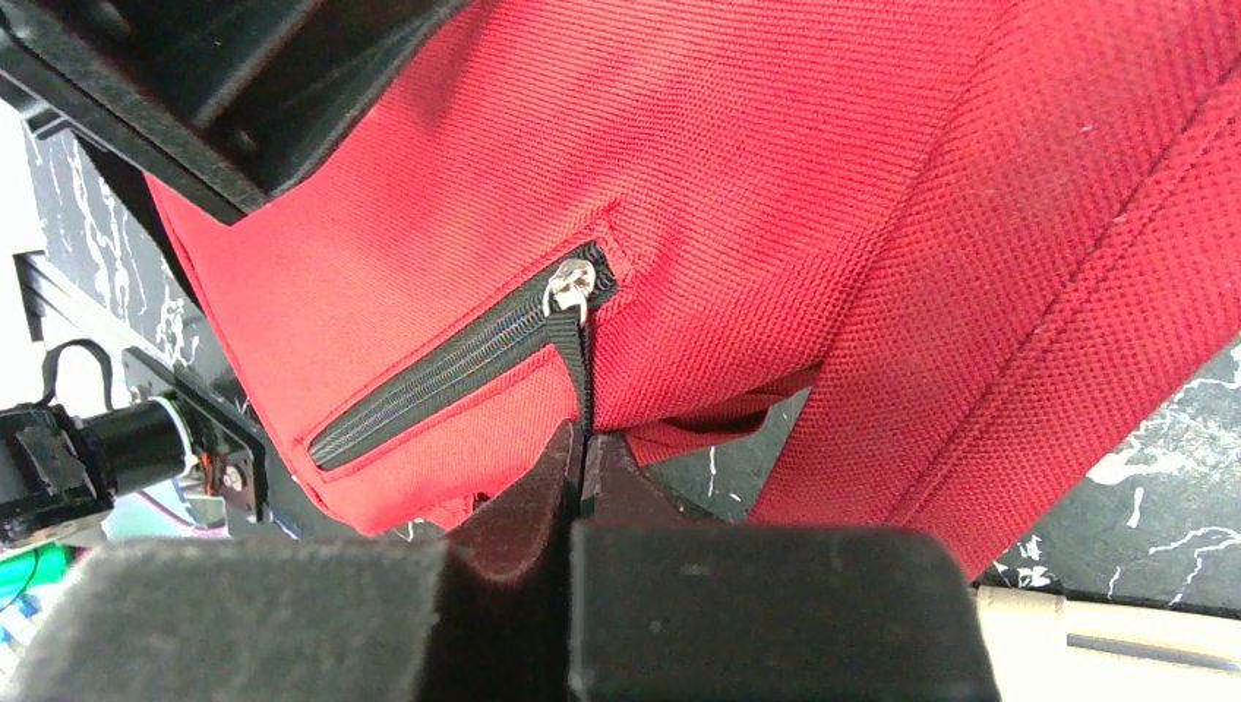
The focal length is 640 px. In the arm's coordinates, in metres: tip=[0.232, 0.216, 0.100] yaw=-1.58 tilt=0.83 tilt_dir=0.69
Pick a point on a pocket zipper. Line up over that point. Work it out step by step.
Pocket zipper: pixel (536, 318)
Going straight down, the gripper lands at: (588, 432)
Offset right in the picture: about -0.012 m
Offset up in the picture: about 0.027 m
Picture right, in the arm's axes = (cos(yaw), sin(yaw)) = (cos(-1.58), sin(-1.58)) = (-0.009, -1.000)
Picture up, in the arm's axes = (-sin(yaw), cos(yaw)) = (1.000, -0.009)
Move = offset right * picture right + offset up * picture up = -0.012 * (-0.009, -1.000) + 0.027 * (1.000, -0.009) = (0.027, 0.012) m
Target = tip + move = (0.232, 0.216) + (0.027, 0.012) = (0.259, 0.228) m
Distance to move = sqrt(0.027^2 + 0.012^2) = 0.030 m
Lined up to begin with (within 0.02 m)? 0.030 >= 0.02, so no
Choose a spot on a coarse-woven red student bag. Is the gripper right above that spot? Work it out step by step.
Coarse-woven red student bag: pixel (877, 201)
Going straight down, the gripper lands at: (588, 432)
Offset right in the picture: about 0.060 m
Offset up in the picture: about 0.055 m
Picture right, in the arm's axes = (cos(yaw), sin(yaw)) = (cos(-1.58), sin(-1.58)) = (-0.009, -1.000)
Picture up, in the arm's axes = (-sin(yaw), cos(yaw)) = (1.000, -0.009)
Move = offset right * picture right + offset up * picture up = 0.060 * (-0.009, -1.000) + 0.055 * (1.000, -0.009) = (0.054, -0.060) m
Target = tip + move = (0.232, 0.216) + (0.054, -0.060) = (0.286, 0.156) m
Distance to move = sqrt(0.054^2 + (-0.060)^2) = 0.081 m
Lined up (within 0.02 m)? 0.081 >= 0.02, so no
